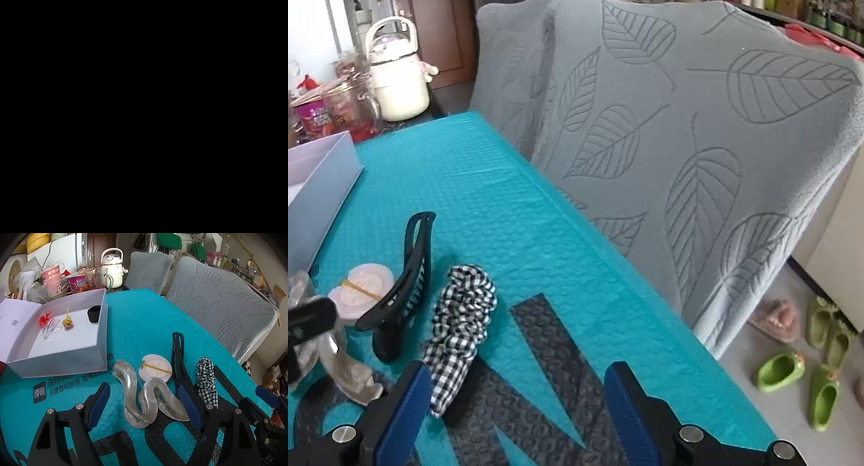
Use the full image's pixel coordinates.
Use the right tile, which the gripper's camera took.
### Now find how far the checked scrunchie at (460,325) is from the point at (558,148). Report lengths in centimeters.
37.1 cm

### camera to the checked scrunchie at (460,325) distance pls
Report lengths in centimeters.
17.3 cm

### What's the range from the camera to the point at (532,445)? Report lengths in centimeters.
14.1 cm

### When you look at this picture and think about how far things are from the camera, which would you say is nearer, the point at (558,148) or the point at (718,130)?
the point at (718,130)

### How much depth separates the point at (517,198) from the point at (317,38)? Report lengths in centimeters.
40.5 cm

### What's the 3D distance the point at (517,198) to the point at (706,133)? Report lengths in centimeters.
20.5 cm

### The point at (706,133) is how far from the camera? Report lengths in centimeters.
32.4 cm

